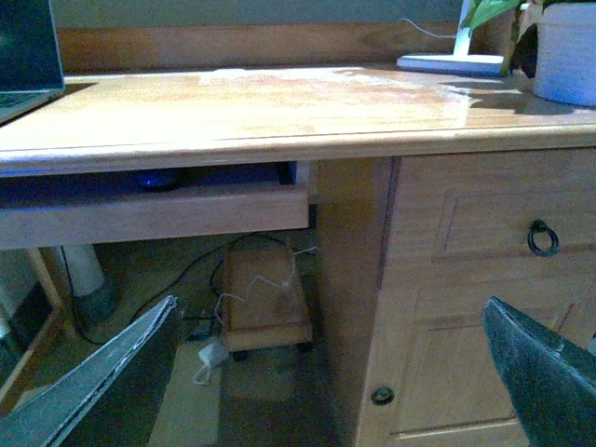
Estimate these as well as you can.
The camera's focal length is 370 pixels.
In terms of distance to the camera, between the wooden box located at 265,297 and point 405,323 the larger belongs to the wooden box located at 265,297.
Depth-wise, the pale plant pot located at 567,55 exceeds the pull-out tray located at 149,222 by 9.4 centimetres.
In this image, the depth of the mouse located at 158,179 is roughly 38.0 centimetres.
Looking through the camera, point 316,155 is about 37.9 centimetres away.
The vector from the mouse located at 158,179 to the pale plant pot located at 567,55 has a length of 53.5 centimetres.
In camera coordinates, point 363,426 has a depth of 67.9 centimetres.
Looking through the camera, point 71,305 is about 113.1 centimetres away.
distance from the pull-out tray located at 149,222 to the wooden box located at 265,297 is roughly 77.8 centimetres
